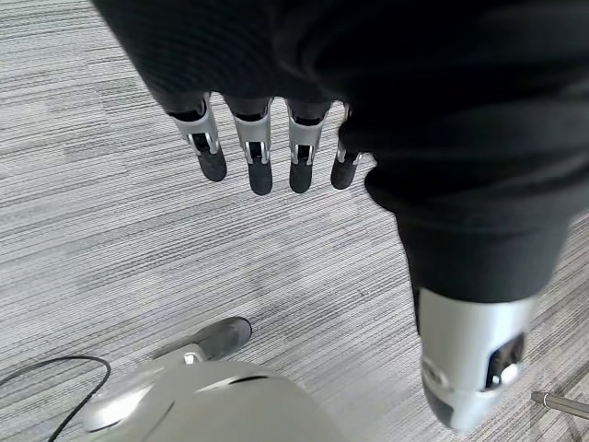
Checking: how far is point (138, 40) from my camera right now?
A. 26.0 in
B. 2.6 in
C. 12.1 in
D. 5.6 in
B. 2.6 in
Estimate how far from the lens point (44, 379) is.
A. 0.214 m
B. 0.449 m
B. 0.449 m
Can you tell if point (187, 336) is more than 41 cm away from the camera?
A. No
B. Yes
B. Yes
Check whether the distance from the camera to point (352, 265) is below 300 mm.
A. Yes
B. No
B. No
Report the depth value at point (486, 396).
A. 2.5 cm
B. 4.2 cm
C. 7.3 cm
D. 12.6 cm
C. 7.3 cm
